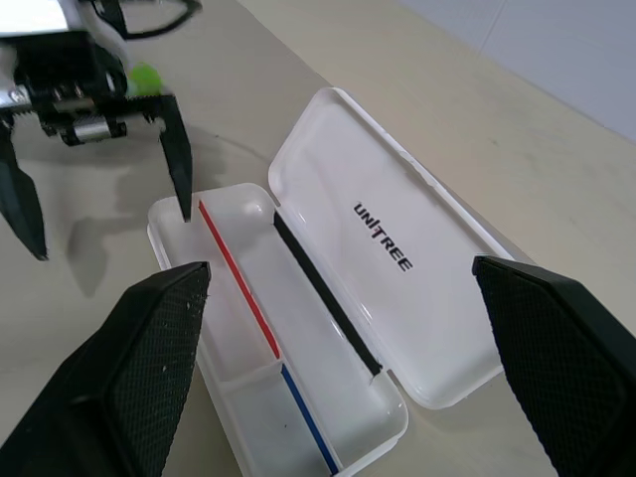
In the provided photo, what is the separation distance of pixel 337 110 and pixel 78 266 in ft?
0.63

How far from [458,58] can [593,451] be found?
2.170ft

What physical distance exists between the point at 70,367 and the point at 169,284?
0.076 ft

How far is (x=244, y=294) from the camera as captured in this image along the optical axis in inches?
9.85

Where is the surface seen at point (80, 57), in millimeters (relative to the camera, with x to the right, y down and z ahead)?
(-102, -80, 172)

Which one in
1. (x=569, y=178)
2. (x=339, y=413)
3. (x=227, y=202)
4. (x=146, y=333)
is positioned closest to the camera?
(x=146, y=333)

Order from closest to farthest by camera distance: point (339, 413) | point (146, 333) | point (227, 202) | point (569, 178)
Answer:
point (146, 333)
point (339, 413)
point (227, 202)
point (569, 178)

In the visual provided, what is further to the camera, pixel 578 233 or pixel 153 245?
pixel 578 233

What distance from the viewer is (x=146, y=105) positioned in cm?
22.2

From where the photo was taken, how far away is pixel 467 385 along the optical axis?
0.20 metres

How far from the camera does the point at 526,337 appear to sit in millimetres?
79

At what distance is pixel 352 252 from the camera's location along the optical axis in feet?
0.83

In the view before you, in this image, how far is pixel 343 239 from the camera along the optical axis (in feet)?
0.85

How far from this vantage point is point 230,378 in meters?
0.22

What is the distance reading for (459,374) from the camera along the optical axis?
20.0 cm

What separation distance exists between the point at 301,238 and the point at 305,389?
0.10 meters

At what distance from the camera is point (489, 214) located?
360 mm

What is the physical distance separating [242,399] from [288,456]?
1.40 inches

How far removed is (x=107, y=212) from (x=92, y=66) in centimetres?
11.7

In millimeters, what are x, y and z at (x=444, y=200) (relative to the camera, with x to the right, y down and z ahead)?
(71, -21, 210)

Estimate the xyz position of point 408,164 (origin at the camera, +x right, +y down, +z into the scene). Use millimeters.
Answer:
(55, -42, 224)

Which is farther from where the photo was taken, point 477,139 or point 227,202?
point 477,139

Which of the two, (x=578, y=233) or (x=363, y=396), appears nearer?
(x=363, y=396)
